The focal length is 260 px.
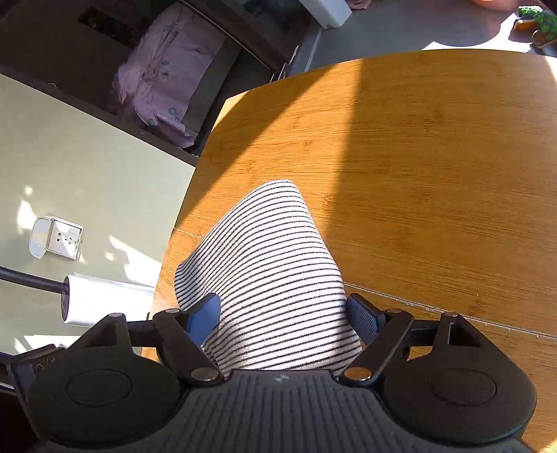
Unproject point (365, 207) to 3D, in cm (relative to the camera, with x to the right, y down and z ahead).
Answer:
(6.8, -2.4, 20.9)

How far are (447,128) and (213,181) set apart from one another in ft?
1.027

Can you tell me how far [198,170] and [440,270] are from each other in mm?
387

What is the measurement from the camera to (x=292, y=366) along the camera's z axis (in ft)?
0.377

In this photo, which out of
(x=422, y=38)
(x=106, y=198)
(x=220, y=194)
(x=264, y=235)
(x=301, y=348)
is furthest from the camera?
(x=422, y=38)

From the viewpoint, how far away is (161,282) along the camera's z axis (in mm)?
400

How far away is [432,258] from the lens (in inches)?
6.45

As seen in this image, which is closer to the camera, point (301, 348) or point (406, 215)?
point (301, 348)

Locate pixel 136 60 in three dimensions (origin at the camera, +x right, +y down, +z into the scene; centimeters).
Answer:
(-80.8, -96.0, 99.9)

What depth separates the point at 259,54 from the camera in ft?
3.612

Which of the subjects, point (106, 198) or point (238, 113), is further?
point (106, 198)

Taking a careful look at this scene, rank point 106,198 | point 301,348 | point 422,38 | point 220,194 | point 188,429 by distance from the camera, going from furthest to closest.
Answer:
point 422,38, point 106,198, point 220,194, point 301,348, point 188,429

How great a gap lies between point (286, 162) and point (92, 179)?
0.625 metres

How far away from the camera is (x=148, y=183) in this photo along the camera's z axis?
0.711 m

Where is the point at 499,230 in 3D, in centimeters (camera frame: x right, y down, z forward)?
(15.0, -0.4, 13.5)

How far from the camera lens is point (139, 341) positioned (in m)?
0.073

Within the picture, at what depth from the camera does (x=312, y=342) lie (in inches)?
4.75

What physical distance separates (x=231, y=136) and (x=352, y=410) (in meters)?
0.397

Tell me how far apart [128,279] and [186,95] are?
4.005 feet

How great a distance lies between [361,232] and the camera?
0.206 meters

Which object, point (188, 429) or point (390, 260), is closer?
point (188, 429)

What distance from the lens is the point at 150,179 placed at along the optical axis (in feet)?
2.348

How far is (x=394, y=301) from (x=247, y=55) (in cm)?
194.6
